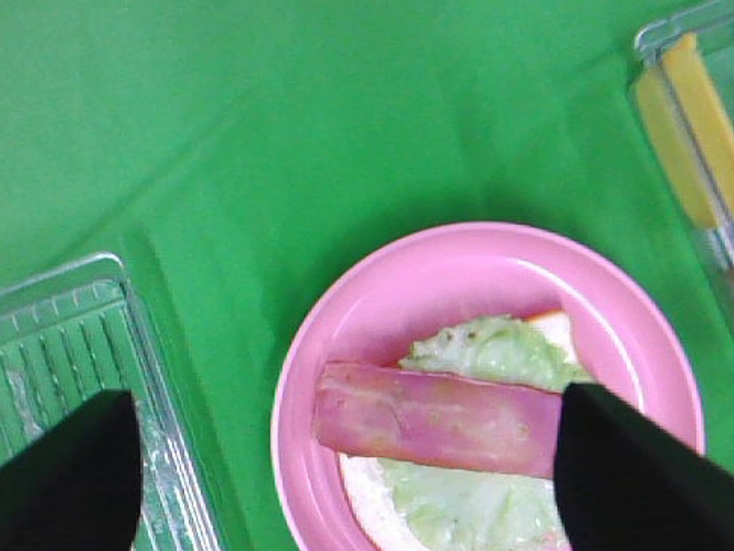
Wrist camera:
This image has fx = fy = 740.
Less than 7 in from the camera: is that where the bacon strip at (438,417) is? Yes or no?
No
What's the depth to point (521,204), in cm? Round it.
41
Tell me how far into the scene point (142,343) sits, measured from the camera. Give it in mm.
393
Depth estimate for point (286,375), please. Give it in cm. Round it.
37
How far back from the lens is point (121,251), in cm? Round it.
40
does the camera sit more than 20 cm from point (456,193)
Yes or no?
Yes
